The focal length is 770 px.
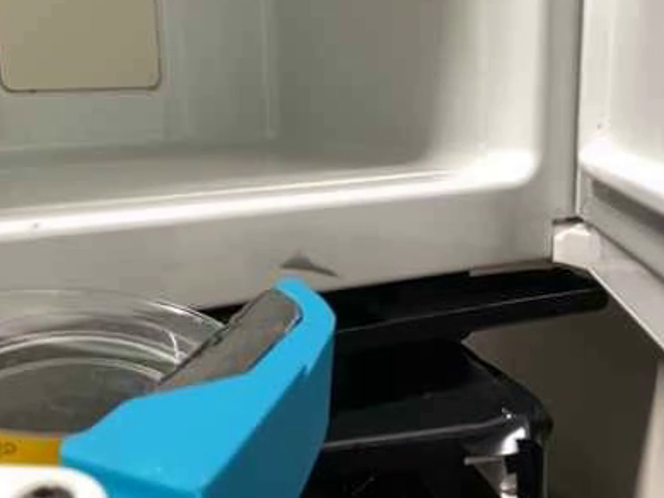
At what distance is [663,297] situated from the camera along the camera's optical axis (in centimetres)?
20.4

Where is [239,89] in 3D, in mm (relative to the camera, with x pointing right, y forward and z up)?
(-63, 521, 110)

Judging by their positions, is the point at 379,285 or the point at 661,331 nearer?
the point at 661,331

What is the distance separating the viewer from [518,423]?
0.261 metres

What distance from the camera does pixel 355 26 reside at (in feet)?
1.399

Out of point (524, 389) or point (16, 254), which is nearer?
point (16, 254)

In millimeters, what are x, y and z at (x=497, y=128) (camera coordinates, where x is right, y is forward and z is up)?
(67, 317, 49)

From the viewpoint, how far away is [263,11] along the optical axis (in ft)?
1.689

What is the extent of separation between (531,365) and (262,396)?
358mm

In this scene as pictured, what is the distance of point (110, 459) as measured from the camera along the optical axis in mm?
73

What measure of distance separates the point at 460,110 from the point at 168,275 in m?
0.160

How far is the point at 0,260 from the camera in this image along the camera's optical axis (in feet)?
0.731

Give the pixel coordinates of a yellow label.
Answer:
[9, 445]

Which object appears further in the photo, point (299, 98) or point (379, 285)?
point (299, 98)

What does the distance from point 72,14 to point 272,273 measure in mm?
300

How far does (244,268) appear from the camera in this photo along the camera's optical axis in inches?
10.16

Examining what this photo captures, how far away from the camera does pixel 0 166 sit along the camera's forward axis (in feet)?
1.463

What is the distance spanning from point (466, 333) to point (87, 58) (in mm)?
310
